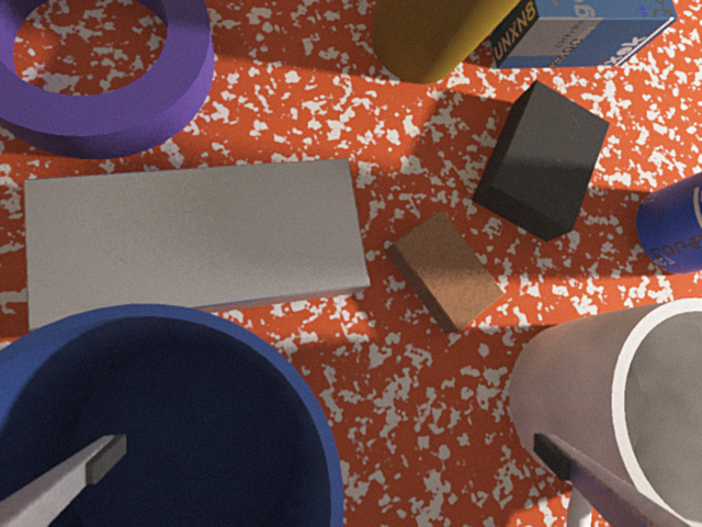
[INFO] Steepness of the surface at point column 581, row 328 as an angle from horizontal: 88°
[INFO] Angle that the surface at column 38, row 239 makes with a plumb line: 90°
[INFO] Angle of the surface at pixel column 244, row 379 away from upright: 90°
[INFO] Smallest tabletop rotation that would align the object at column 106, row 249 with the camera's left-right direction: 9°
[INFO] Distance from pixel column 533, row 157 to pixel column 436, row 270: 8 centimetres
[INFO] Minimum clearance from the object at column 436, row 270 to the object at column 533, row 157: 3 centimetres
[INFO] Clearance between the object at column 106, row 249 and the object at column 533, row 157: 7 centimetres
